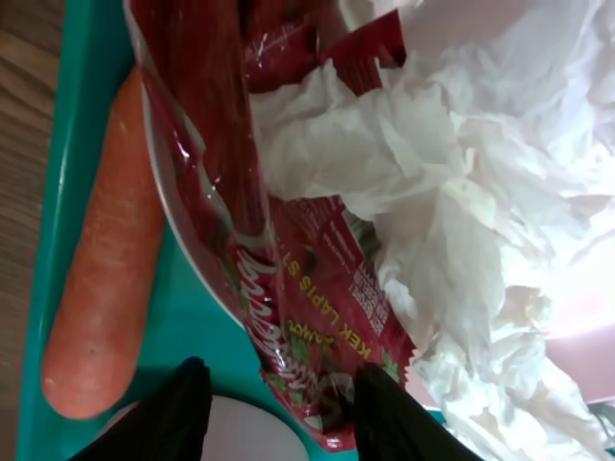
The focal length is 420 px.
Q: Give the horizontal offset in the image from the fingertips to the teal tray located at [192, 331]. Answer in cm. Use a full sentence.
A: The horizontal offset in the image from the tool tip to the teal tray located at [192, 331] is 3.4 centimetres to the left.
Q: Give the horizontal offset in the image from the fingertips to the orange carrot located at [95, 341]. Answer in cm. Use a full sentence.
A: The horizontal offset in the image from the tool tip to the orange carrot located at [95, 341] is 5.7 centimetres to the left.
Q: Would moving the gripper 2.6 centimetres in its pointing direction leave it still before the teal tray located at [192, 331]?
A: Yes
Q: How much further along its pointing direction must the tool tip go to reach the level of the orange carrot located at [95, 341]? Answer in cm. Use a full sentence.
A: The along-axis distance from the fingertips to the orange carrot located at [95, 341] works out to 2.9 centimetres.
